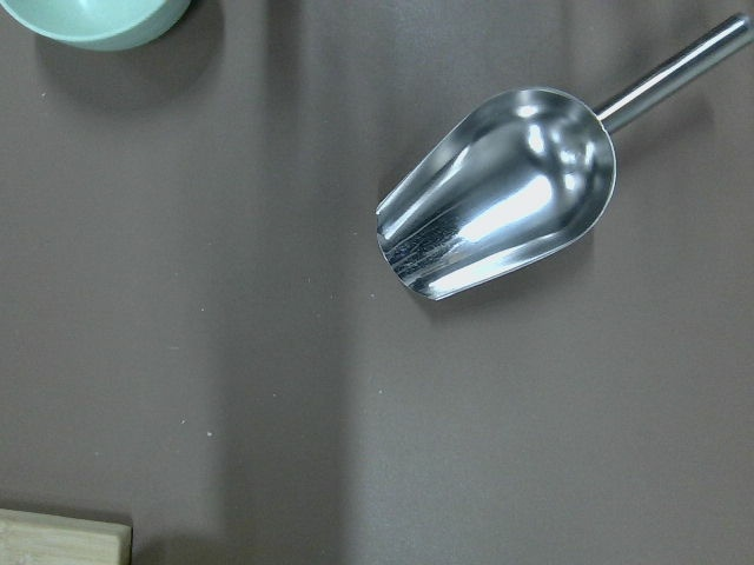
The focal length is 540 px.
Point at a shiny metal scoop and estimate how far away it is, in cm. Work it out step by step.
Pixel: (502, 194)
Edge pixels: (541, 88), (603, 211)
Size in pixels = √((603 − 541)² + (211 − 88)²) = 138 px
Actual size ≈ 7.9 cm
Depth = focal length × actual size / size in pixels = 540 × 7.9 / 138 = 30.9 cm
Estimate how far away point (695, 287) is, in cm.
34.3
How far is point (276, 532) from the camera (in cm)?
35.8
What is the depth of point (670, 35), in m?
0.348
